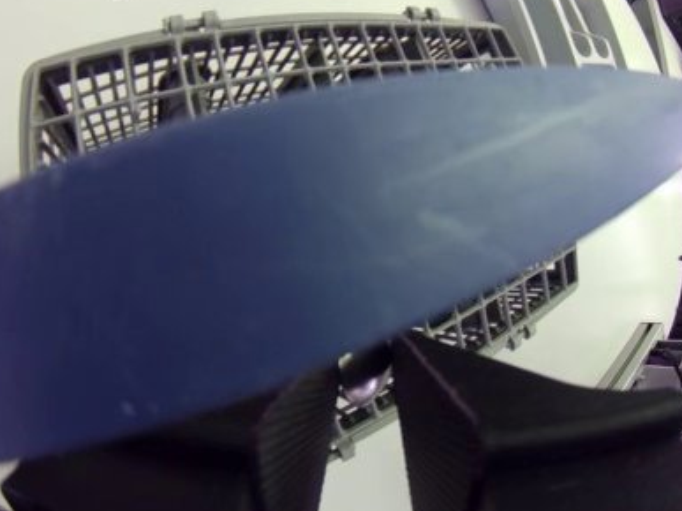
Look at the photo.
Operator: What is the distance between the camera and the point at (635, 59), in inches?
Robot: 22.1
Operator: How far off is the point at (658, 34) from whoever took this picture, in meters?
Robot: 0.756
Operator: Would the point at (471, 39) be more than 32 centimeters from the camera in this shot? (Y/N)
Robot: N
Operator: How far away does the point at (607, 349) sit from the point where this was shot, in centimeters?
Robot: 41.6
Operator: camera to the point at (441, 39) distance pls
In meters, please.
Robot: 0.155
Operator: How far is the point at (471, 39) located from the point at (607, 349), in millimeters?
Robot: 436
